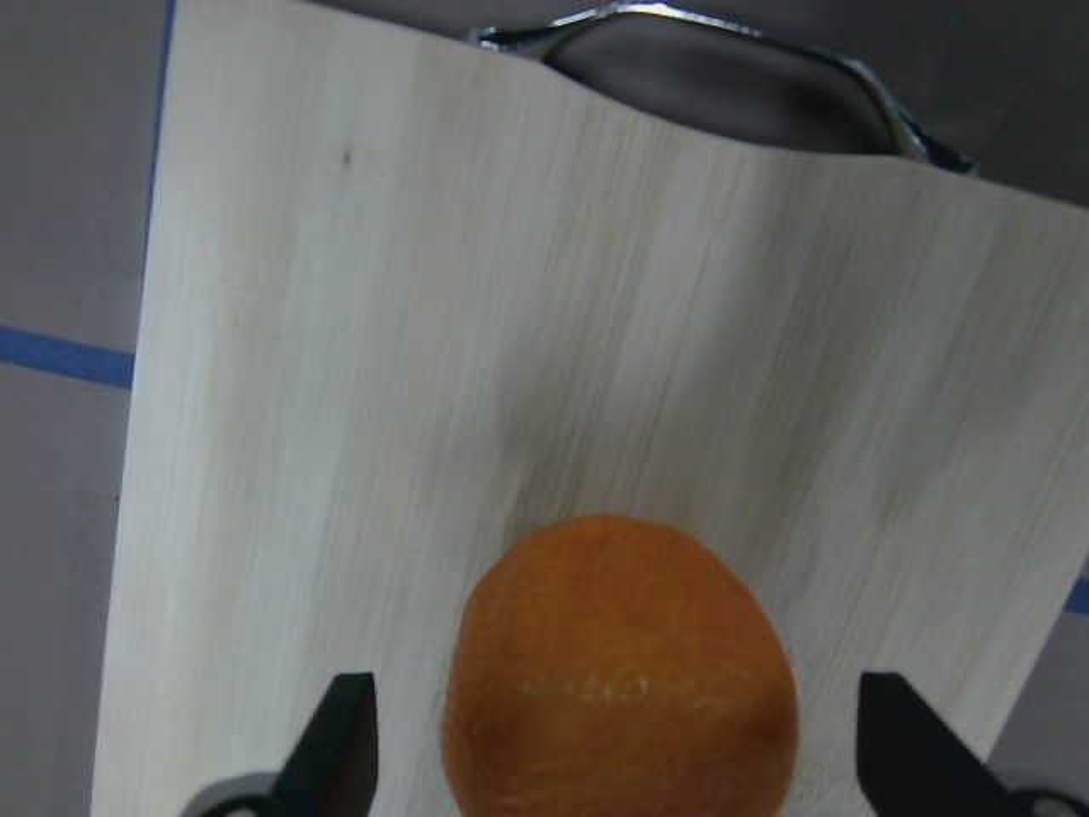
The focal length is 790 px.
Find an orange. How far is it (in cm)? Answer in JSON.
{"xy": [621, 688], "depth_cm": 13.4}
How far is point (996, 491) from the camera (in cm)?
17.3
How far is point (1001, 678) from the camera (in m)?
0.187
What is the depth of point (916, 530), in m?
0.178
